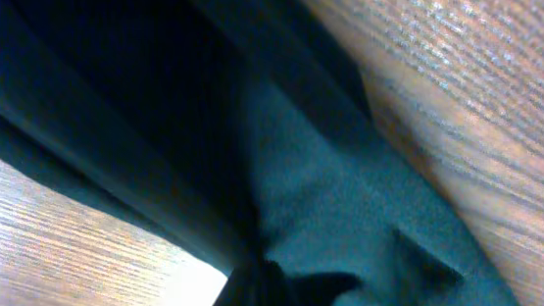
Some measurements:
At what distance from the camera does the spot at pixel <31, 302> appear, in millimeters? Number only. 116
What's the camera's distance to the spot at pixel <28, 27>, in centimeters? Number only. 8
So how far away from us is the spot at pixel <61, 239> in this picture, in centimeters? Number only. 10
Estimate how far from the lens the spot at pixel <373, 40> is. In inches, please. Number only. 3
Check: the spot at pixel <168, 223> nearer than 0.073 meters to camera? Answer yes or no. No.
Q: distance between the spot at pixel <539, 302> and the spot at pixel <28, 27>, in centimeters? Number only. 21
